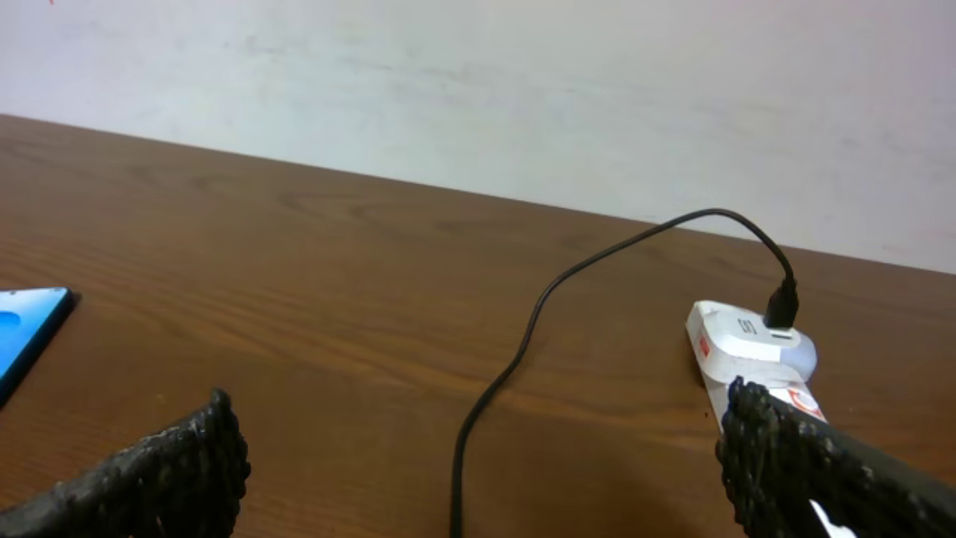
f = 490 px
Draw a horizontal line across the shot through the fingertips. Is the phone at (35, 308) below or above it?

above

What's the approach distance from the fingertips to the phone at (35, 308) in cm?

22.9 centimeters

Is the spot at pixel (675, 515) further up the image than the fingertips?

no

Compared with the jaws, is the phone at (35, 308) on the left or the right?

left

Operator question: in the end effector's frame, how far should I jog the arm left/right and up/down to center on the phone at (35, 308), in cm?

31.8 centimeters to the left, 10.1 centimeters down

